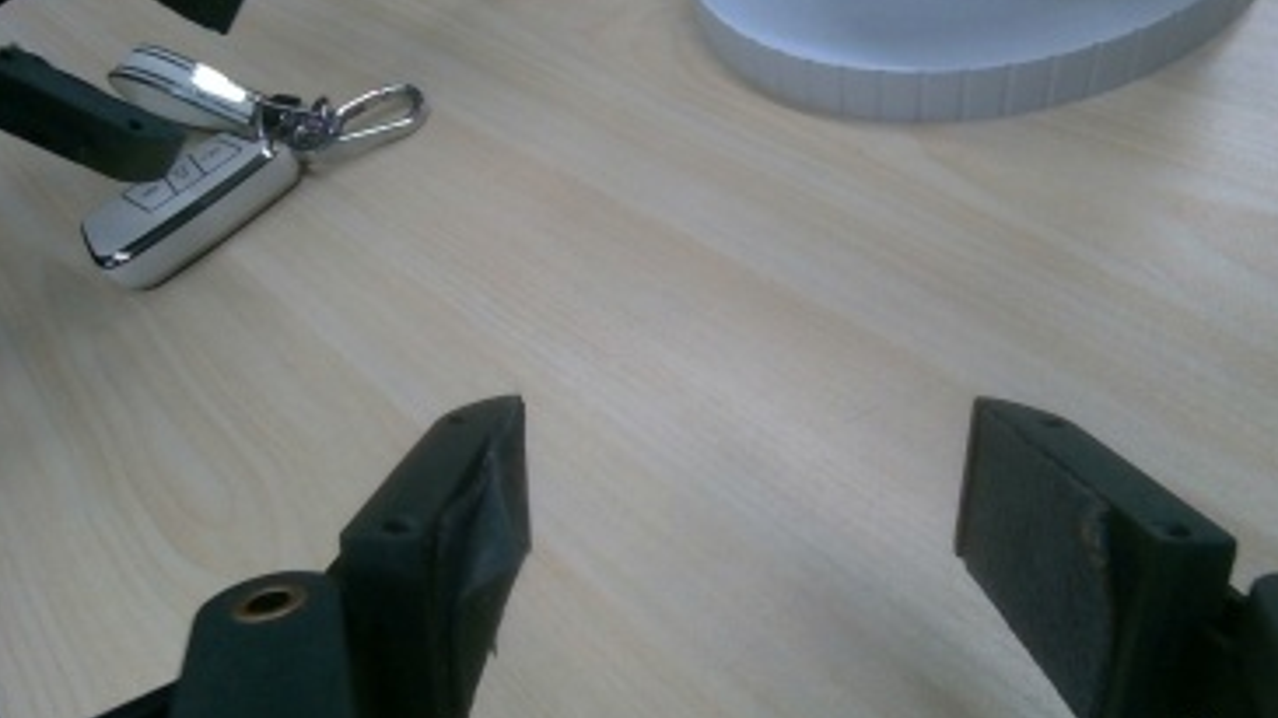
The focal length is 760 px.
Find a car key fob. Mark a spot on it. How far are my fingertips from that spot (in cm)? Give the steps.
Where the fingertips would meet: pixel (734, 440), depth ≈ 11.2 cm
Car key fob: pixel (173, 215), depth ≈ 23.2 cm
Ahead = object depth - fingertip depth = 23.2 - 11.2 = 12.0 cm
Right of the fingertips ≈ -16.3 cm
Down from the fingertips ≈ -6.2 cm
Distance = √(ahead² + right² + down²) = √(12.0² + (-16.3)² + (-6.2)²) = 21.2 cm
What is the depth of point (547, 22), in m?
0.266
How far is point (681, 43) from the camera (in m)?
0.242
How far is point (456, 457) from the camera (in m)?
0.082
